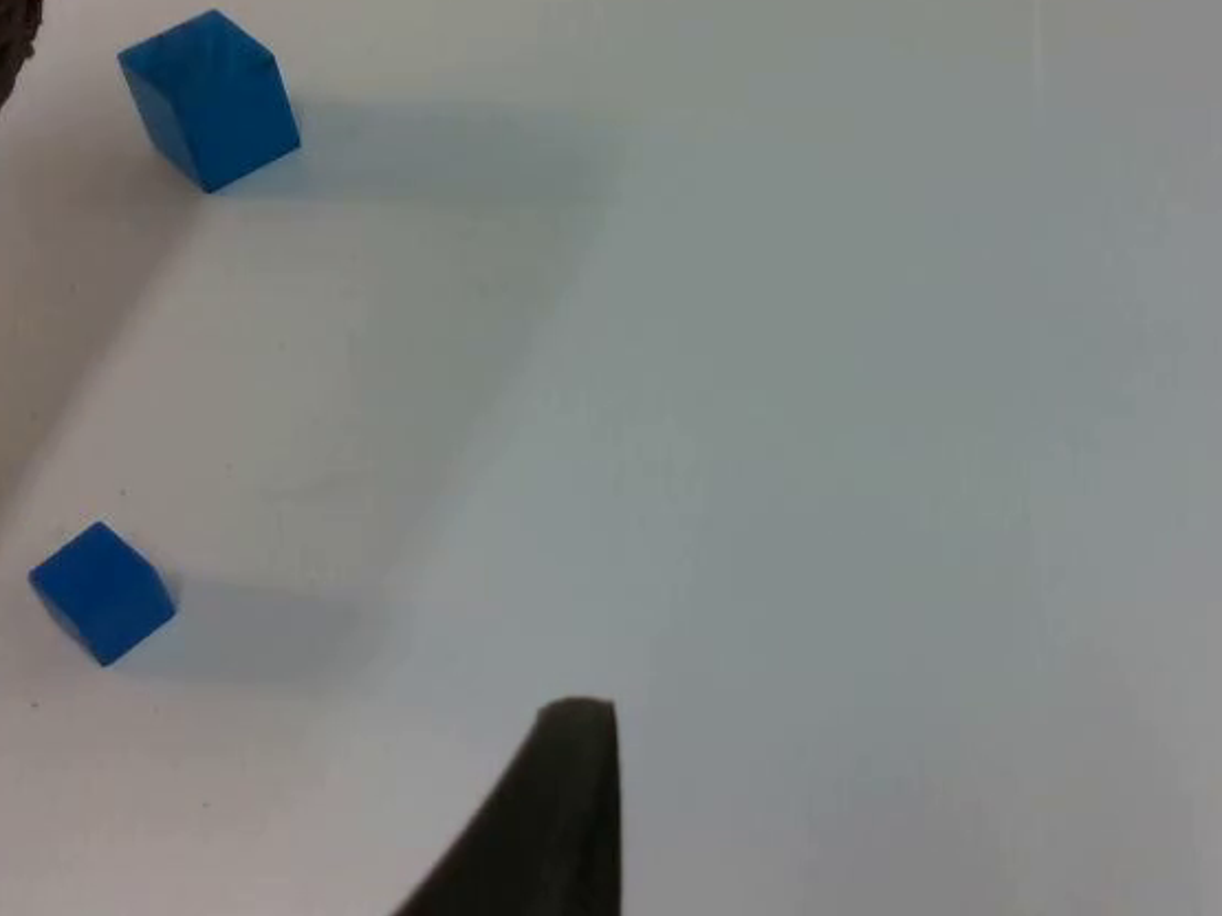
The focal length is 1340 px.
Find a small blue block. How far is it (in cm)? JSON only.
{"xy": [104, 595], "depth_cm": 43.0}
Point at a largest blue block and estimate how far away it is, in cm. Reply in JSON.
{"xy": [208, 95], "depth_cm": 57.0}
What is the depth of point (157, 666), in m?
0.443
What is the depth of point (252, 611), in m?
0.457
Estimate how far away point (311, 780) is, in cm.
41.6
